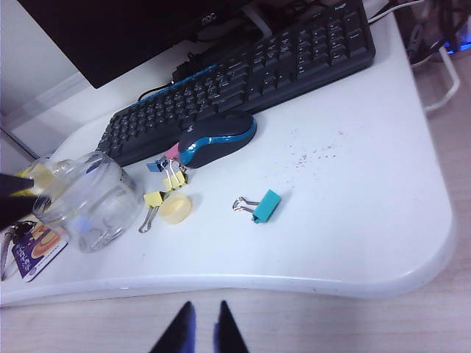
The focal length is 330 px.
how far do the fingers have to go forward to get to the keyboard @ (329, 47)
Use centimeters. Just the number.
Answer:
33.1
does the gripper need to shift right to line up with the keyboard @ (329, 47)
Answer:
yes
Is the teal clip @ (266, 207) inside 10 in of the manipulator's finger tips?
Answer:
yes
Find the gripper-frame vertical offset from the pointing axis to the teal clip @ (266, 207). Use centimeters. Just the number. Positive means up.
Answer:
-7.7
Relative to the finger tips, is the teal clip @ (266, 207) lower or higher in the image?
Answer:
higher
